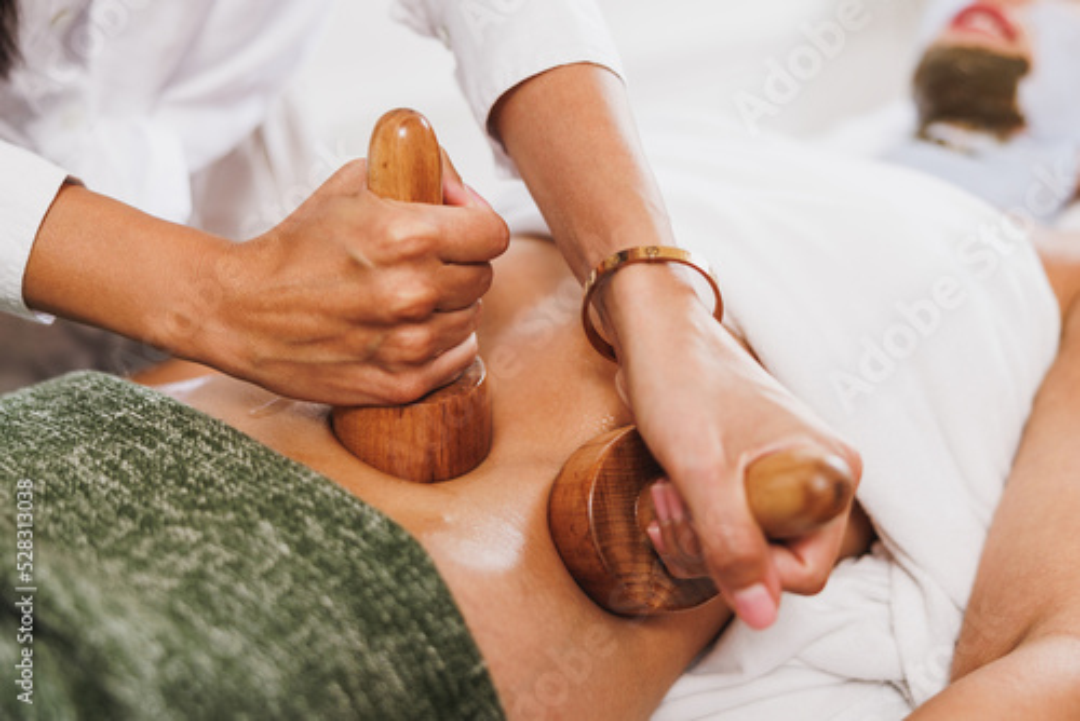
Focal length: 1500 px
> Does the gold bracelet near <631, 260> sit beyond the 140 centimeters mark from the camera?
no
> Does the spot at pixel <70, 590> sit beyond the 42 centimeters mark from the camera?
yes
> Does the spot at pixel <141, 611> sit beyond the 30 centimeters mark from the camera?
yes
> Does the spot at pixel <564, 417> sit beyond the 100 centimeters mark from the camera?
no
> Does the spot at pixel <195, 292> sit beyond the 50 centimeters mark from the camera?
yes
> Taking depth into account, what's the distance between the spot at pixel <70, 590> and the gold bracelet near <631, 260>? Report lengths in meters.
~0.275 meters
